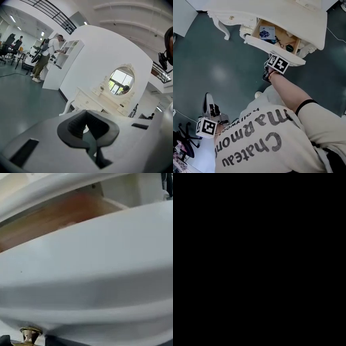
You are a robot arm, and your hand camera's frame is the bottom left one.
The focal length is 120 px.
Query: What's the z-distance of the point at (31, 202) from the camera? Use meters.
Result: 0.17 m.
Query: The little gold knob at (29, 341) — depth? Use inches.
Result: 3 in.
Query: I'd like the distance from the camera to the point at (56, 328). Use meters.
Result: 0.09 m.
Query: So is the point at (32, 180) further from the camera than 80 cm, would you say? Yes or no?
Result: No.
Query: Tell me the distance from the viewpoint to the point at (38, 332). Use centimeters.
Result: 9 cm.
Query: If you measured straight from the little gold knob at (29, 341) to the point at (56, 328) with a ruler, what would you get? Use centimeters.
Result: 3 cm.
